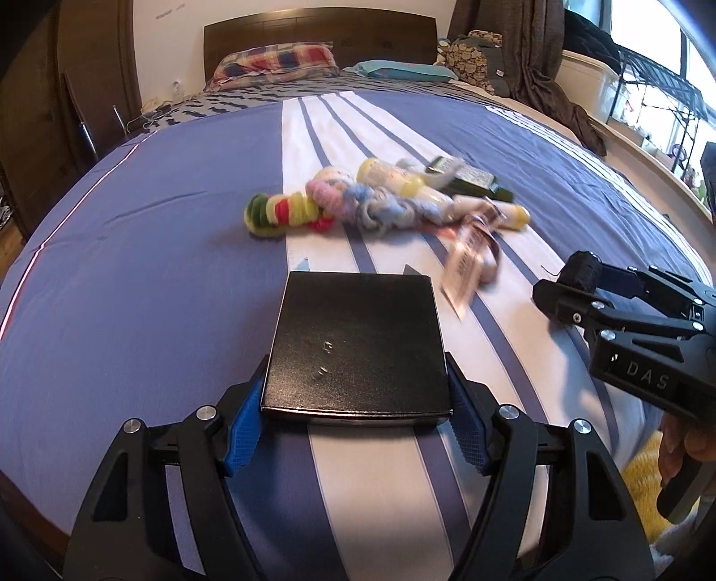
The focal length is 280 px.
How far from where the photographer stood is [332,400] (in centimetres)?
9.0

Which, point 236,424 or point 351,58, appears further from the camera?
point 351,58

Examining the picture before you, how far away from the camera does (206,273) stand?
0.526 ft

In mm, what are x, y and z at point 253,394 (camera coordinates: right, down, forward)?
(-36, 36, 84)

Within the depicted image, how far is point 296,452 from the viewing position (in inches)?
3.71

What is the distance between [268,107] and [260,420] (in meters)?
0.70

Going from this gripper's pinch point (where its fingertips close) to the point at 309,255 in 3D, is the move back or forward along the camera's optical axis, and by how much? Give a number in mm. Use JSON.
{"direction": "forward", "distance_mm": 41}

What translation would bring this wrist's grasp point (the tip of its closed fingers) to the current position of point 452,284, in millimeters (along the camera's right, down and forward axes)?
(52, -37, 17)

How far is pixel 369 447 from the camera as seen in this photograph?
9.7cm

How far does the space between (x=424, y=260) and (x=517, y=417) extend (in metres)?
0.12

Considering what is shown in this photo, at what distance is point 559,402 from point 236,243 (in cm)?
21.9

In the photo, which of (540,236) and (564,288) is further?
(540,236)

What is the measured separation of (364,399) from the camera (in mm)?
90

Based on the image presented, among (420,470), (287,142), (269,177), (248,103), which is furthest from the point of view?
(248,103)

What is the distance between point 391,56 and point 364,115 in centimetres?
142.0

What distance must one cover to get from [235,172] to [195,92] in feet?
5.55

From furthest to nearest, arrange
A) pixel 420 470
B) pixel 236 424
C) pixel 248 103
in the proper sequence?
1. pixel 248 103
2. pixel 420 470
3. pixel 236 424

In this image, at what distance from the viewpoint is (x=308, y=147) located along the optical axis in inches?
12.28

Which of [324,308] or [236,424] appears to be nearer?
[236,424]

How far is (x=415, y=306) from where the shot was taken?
118 mm

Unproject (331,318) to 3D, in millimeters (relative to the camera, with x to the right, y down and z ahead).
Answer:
(-11, 12, 113)

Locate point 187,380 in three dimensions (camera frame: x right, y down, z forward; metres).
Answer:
(-0.085, 0.046, 0.112)

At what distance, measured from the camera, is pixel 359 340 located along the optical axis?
0.11 meters

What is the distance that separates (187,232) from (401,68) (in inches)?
56.32

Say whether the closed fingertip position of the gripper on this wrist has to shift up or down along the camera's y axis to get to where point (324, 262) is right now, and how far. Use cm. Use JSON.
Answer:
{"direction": "up", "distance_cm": 5.0}

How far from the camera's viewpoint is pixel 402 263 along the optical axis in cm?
16.7

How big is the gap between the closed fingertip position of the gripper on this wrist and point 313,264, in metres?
0.07
